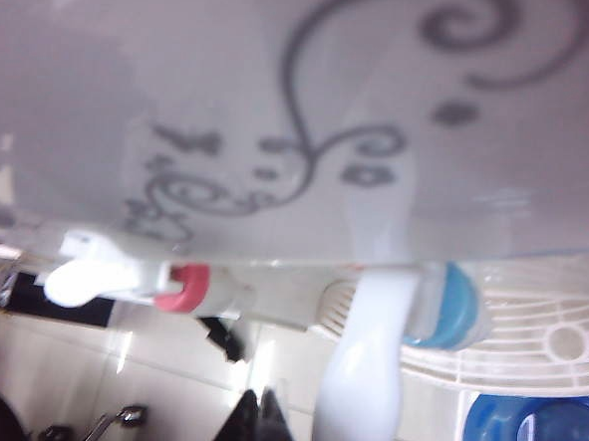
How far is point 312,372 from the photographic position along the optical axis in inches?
41.09

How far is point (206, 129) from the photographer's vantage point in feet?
0.154

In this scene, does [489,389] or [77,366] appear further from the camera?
[77,366]

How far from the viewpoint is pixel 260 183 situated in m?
0.059

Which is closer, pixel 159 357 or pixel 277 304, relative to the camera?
pixel 277 304

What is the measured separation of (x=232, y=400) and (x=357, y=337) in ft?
3.755

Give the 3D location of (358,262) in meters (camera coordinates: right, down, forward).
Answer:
(0.012, 0.008, 0.087)

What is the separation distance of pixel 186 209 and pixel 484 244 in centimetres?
4.6

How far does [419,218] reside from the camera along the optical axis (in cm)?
6.1

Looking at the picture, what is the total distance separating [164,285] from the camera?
6.70 inches

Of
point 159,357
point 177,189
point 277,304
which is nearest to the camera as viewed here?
point 177,189

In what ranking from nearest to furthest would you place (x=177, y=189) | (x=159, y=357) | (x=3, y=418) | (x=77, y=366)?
(x=177, y=189) → (x=3, y=418) → (x=159, y=357) → (x=77, y=366)

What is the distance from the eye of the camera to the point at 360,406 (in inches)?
3.66

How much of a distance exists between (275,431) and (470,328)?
0.060 meters

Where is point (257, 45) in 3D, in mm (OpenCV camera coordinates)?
(-3, -13, 33)

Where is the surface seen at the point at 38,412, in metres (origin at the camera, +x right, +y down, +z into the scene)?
(-0.927, 0.697, 1.657)

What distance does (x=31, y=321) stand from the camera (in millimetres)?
1904

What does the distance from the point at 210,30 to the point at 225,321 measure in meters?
1.267

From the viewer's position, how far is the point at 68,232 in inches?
4.49

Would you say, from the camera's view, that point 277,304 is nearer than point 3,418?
Yes

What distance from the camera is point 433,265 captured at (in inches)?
4.21

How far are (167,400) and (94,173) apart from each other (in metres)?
1.359

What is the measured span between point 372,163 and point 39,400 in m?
1.997
